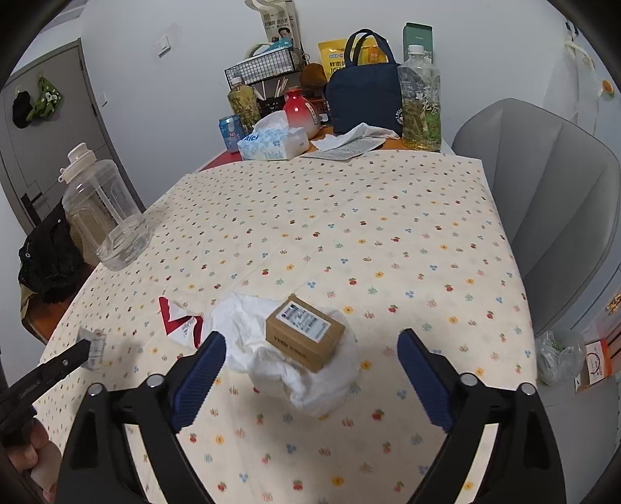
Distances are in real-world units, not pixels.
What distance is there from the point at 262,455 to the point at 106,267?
0.450m

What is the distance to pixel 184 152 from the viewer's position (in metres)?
1.036

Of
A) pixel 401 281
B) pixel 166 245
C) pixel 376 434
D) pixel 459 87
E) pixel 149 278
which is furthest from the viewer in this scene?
pixel 459 87

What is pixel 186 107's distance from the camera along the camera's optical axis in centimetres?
84.5

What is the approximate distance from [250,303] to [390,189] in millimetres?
244

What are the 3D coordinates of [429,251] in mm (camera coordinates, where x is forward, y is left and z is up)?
(224, -122, 15)

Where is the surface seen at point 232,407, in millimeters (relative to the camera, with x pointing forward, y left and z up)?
(151, 59, -108)

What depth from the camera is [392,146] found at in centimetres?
45.3

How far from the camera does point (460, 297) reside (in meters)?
0.179

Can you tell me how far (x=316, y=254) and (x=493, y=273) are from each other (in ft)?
0.613

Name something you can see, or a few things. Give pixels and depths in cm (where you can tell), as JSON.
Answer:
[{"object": "clear plastic jug", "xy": [105, 217]}, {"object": "wire rack", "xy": [264, 66]}, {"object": "navy bag", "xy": [365, 97], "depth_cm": 43.2}, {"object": "blister pack", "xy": [95, 347]}, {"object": "wrapper", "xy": [183, 322], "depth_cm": 20.9}, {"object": "grey chair", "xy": [551, 194]}]

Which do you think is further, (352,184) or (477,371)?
(352,184)

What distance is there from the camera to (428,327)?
17.0 cm

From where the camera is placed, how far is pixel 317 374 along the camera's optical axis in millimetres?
156

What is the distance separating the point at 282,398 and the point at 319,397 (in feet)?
0.093

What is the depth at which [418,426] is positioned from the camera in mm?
119

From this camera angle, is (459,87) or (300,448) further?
(459,87)

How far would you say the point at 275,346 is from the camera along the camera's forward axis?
0.540 ft
